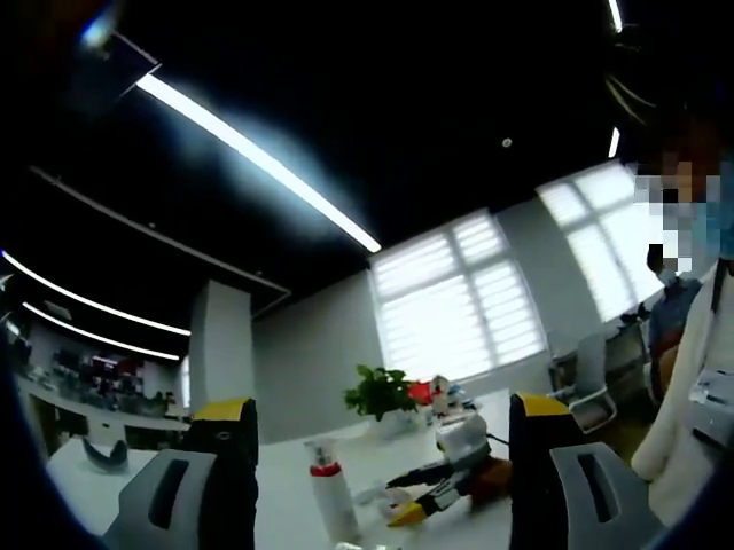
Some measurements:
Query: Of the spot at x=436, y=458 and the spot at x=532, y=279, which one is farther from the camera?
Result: the spot at x=532, y=279
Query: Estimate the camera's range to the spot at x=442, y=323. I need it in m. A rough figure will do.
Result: 2.5 m
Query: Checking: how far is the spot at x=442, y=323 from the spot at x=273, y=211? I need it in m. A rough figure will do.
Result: 2.2 m
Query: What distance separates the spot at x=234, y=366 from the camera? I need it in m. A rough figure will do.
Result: 2.7 m
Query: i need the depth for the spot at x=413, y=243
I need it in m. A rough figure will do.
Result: 3.0 m
